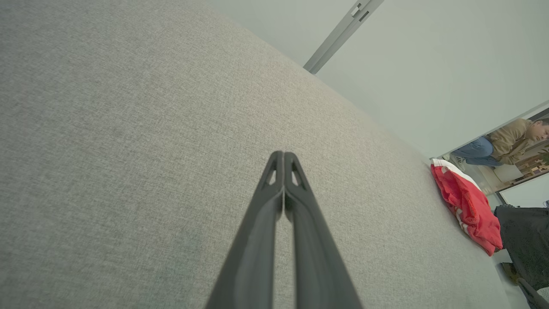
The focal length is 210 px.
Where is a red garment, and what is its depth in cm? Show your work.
Location: (467, 206)
Edges: (440, 159), (497, 250)
Apparent size = √((497 − 440)² + (250 − 159)²) = 107 px
Actual size ≈ 23.6 cm
Depth = focal length × actual size / apparent size = 210 × 23.6 / 107 = 46.3 cm
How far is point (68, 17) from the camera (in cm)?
18.7
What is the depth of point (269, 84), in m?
0.302
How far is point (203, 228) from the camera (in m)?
0.160
